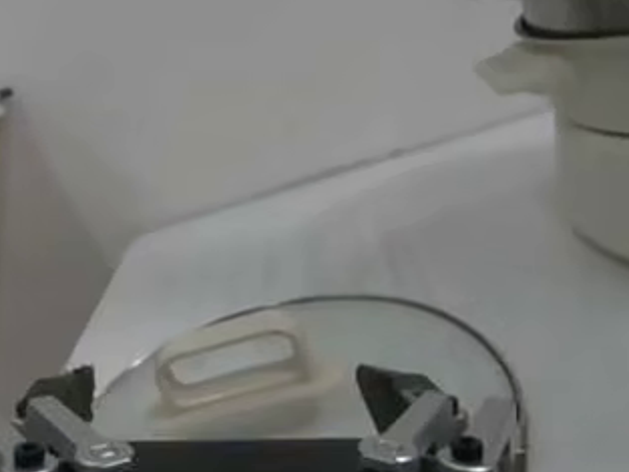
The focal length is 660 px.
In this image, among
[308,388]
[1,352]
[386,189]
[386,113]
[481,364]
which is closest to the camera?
[308,388]

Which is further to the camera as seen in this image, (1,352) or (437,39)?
(1,352)

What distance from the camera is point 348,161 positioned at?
78.1cm

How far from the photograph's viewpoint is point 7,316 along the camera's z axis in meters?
0.842

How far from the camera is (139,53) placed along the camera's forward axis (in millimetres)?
725

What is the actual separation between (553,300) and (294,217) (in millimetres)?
313

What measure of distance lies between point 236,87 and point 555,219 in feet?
1.234

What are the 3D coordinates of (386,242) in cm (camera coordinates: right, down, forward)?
(5.7, 0.5, 57.3)

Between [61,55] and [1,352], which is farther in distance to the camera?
[1,352]

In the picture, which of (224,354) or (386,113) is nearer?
(224,354)

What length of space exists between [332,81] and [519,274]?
1.174 ft

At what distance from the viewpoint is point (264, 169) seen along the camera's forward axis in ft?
2.564

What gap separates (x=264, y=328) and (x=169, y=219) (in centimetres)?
46.8

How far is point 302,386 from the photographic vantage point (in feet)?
1.186

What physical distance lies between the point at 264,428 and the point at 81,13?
0.540 meters

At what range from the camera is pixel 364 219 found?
0.633m

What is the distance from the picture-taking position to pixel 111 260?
0.817 meters

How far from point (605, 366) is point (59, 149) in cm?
62.8

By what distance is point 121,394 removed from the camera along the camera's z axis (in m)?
0.449

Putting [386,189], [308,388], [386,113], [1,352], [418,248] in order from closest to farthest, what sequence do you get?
[308,388] → [418,248] → [386,189] → [386,113] → [1,352]

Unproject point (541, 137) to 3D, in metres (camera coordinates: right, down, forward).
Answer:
(0.218, -0.097, 0.697)

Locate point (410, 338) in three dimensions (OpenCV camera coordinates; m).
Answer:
(0.057, 0.064, 0.431)

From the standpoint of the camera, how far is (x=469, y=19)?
2.384ft
